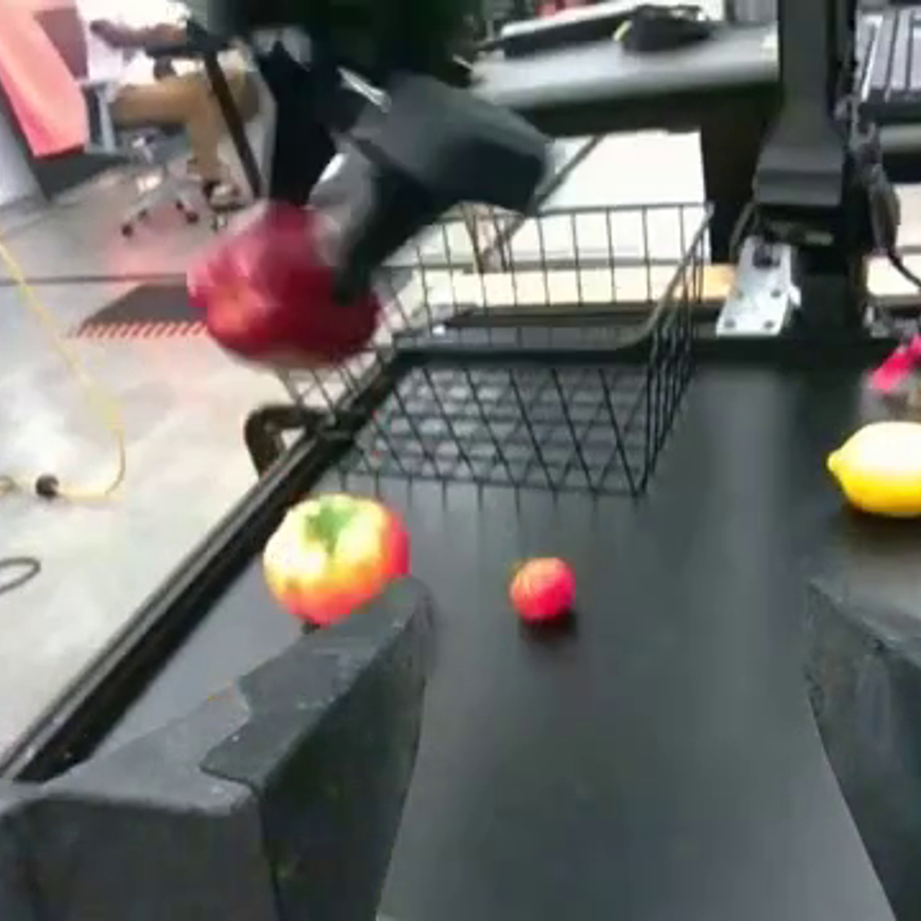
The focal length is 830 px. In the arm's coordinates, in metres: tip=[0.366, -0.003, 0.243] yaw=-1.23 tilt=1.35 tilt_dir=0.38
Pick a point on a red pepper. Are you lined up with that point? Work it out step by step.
Red pepper: at (264, 280)
Spot straight below the gripper: below the picture
Gap right in the picture ≈ -0.126 m
Gap up in the picture ≈ 0.231 m
Picture right, in the arm's axes = (cos(yaw), sin(yaw)) = (cos(-1.23), sin(-1.23)) = (0.334, -0.942)
Picture up, in the arm's axes = (-sin(yaw), cos(yaw)) = (0.942, 0.334)
Move = gap right * picture right + gap up * picture up = -0.126 * (0.334, -0.942) + 0.231 * (0.942, 0.334) = (0.176, 0.196) m
Goal = tip + move = (0.366, -0.003) + (0.176, 0.196) = (0.542, 0.193) m
Length of the move = sqrt(0.176^2 + 0.196^2) = 0.263 m
Lined up (within 0.02 m)? 0.263 >= 0.02, so no
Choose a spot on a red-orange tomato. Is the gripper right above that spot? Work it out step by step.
Red-orange tomato: at (338, 546)
Spot straight below the gripper: below the picture
Gap right in the picture ≈ -0.152 m
Gap up in the picture ≈ 0.274 m
Picture right, in the arm's axes = (cos(yaw), sin(yaw)) = (cos(-1.23), sin(-1.23)) = (0.334, -0.942)
Picture up, in the arm's axes = (-sin(yaw), cos(yaw)) = (0.942, 0.334)
Move = gap right * picture right + gap up * picture up = -0.152 * (0.334, -0.942) + 0.274 * (0.942, 0.334) = (0.207, 0.235) m
Goal = tip + move = (0.366, -0.003) + (0.207, 0.235) = (0.573, 0.232) m
Length of the move = sqrt(0.207^2 + 0.235^2) = 0.313 m
Lined up (within 0.02 m)? 0.313 >= 0.02, so no
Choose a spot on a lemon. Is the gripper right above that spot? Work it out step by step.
Lemon: at (896, 464)
Spot straight below the gripper: below the picture
Gap right in the picture ≈ 0.157 m
Gap up in the picture ≈ 0.308 m
Picture right, in the arm's axes = (cos(yaw), sin(yaw)) = (cos(-1.23), sin(-1.23)) = (0.334, -0.942)
Picture up, in the arm's axes = (-sin(yaw), cos(yaw)) = (0.942, 0.334)
Move = gap right * picture right + gap up * picture up = 0.157 * (0.334, -0.942) + 0.308 * (0.942, 0.334) = (0.343, -0.045) m
Goal = tip + move = (0.366, -0.003) + (0.343, -0.045) = (0.709, -0.048) m
Length of the move = sqrt(0.343^2 + (-0.045)^2) = 0.346 m
Lined up (within 0.02 m)? 0.346 >= 0.02, so no
